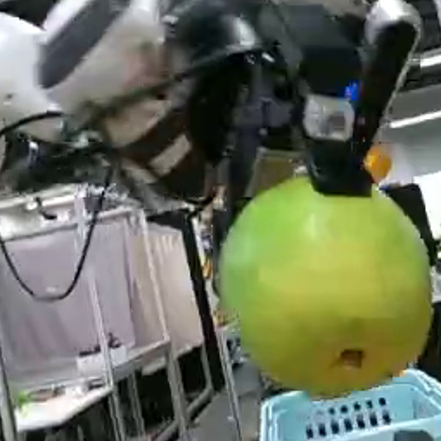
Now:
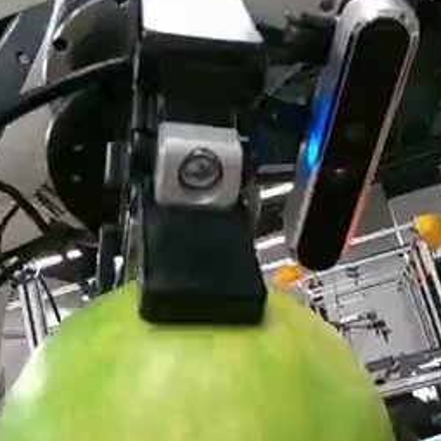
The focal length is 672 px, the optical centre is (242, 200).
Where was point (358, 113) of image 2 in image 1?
moved
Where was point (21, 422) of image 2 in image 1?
moved
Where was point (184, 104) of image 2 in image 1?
moved
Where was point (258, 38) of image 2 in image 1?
moved
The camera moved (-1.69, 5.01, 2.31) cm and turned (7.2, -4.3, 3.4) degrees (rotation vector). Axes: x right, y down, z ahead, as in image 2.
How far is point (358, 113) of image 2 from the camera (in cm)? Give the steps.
In image 1: it moved, so can't triangulate
Depth ~ 21.3 cm
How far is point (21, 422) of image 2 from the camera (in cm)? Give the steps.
In image 1: it moved, so can't triangulate
Depth ~ 10.9 cm
